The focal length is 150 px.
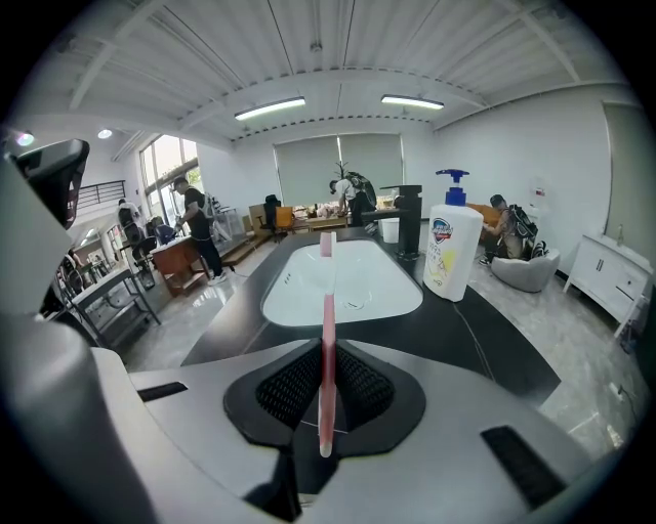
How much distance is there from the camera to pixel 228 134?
106.96 inches

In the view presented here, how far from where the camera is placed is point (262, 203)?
13.226ft

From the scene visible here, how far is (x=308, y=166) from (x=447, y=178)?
3.708 m

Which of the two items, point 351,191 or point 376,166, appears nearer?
point 351,191

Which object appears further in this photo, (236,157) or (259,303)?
(236,157)

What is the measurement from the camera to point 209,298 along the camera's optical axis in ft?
5.718

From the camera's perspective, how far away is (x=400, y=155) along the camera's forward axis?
350.5cm

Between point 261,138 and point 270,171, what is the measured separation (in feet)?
3.122

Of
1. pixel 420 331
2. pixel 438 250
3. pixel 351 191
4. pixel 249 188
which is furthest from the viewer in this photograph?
pixel 249 188

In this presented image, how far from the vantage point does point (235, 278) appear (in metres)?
2.185

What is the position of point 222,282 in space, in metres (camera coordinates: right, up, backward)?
(-1.618, -0.278, -2.094)

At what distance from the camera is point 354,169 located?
374.4 centimetres

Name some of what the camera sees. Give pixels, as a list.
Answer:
- toothbrush (326,337)

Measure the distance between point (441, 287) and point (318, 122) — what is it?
4.701 meters

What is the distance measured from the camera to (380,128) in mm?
3142

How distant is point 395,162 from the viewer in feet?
11.820

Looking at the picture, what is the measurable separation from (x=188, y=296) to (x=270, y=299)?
2.511 metres

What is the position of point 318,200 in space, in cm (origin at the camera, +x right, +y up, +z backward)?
(-29.0, 182.1, -413.4)
